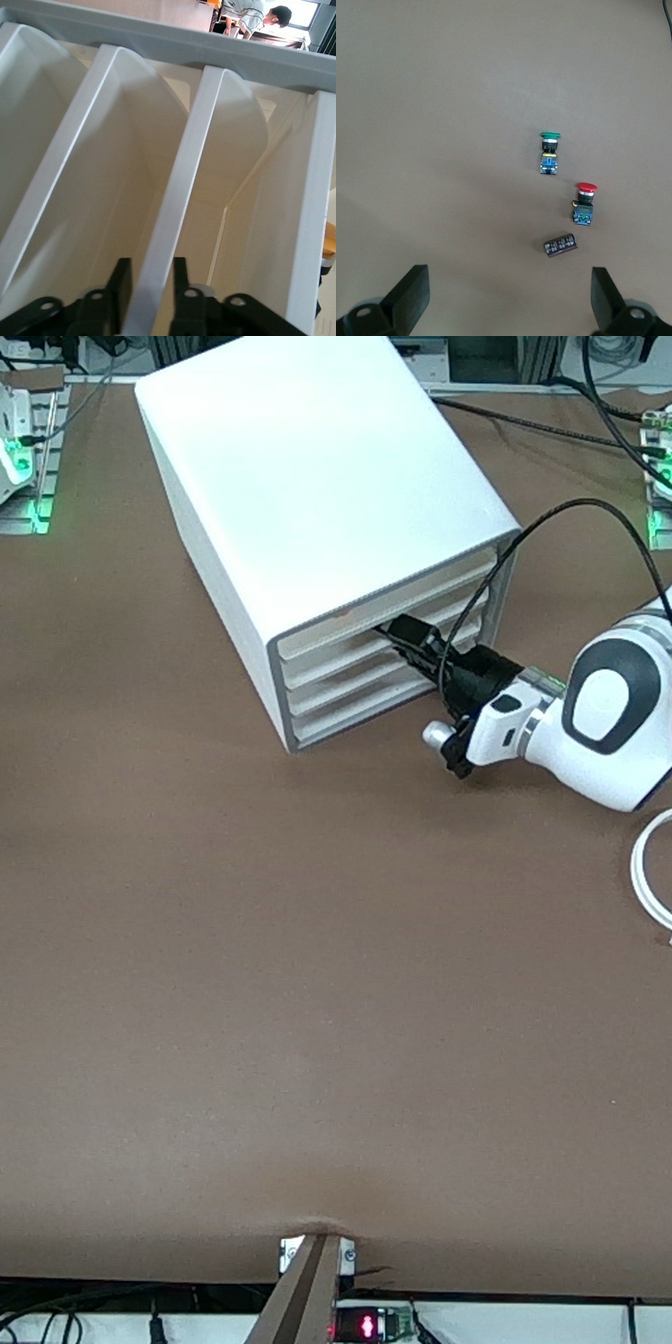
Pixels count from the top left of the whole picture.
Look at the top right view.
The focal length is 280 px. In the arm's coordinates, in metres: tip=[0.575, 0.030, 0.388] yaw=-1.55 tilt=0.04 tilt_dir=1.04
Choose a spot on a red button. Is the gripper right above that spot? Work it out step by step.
Red button: at (584, 202)
Going straight down, the gripper lands at: (530, 183)
Gap right in the image ≈ 0.105 m
Gap up in the image ≈ -0.034 m
Image right, in the arm's axes = (cos(yaw), sin(yaw)) = (cos(-1.55), sin(-1.55)) = (0.021, -1.000)
Image up, in the arm's axes = (-sin(yaw), cos(yaw)) = (1.000, 0.021)
Move = gap right × image right + gap up × image up = 0.105 × (0.021, -1.000) + (-0.034) × (1.000, 0.021) = (-0.032, -0.106) m
New position = tip + move = (0.575, 0.030) + (-0.032, -0.106) = (0.543, -0.076) m
Length of the move = √((-0.032)² + (-0.106)²) = 0.111 m
Lined up (within 0.02 m)? 0.111 ≥ 0.02, so no
